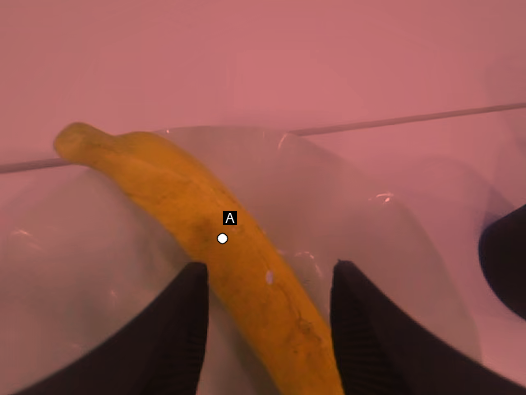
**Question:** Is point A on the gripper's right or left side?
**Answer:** Left, that's it.

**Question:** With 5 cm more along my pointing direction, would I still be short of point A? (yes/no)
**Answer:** yes

